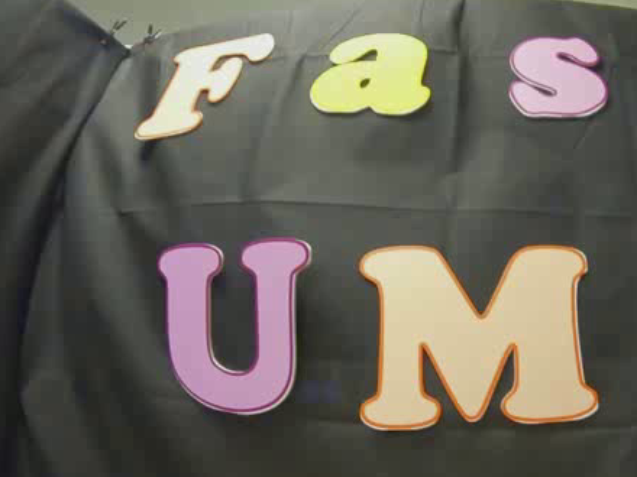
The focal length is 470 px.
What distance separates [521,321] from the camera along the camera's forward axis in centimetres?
58.9

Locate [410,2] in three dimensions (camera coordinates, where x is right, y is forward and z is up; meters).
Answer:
(0.135, 0.828, 0.553)

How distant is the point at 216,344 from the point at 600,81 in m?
0.822

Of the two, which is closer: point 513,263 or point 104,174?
point 513,263

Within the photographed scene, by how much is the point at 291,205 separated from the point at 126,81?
661mm

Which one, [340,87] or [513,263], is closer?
[513,263]

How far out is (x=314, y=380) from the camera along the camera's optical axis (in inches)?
26.42

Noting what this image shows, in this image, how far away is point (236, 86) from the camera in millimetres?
889

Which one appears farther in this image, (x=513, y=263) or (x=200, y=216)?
(x=200, y=216)

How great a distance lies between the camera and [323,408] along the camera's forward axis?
2.152 ft

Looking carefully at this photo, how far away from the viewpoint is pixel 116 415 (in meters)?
0.798

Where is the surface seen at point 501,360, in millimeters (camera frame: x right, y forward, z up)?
(250, 584, -193)

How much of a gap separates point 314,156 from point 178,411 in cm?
54.1

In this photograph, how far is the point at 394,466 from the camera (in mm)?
598

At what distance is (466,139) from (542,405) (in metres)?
0.482

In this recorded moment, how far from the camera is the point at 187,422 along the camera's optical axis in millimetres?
736

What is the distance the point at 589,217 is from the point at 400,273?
0.302m

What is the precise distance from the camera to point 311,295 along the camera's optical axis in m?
0.708

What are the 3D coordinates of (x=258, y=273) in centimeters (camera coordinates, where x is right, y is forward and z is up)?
(-9.8, 74.5, -6.1)

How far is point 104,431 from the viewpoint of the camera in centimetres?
80.3

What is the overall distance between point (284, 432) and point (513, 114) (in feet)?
2.244
